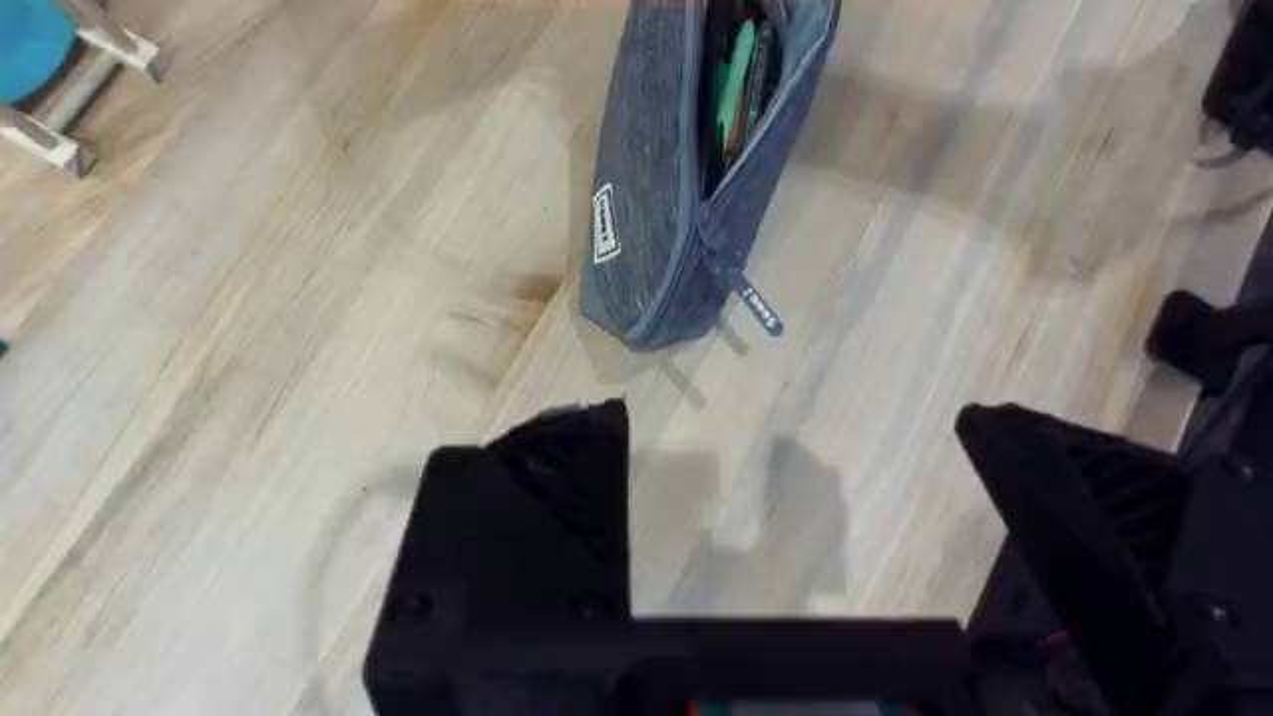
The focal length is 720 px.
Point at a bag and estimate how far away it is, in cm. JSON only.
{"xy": [683, 195], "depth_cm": 32.7}
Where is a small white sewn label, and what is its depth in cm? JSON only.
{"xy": [607, 249], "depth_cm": 37.0}
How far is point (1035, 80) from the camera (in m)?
0.462
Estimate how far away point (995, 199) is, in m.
0.444
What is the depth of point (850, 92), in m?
0.448
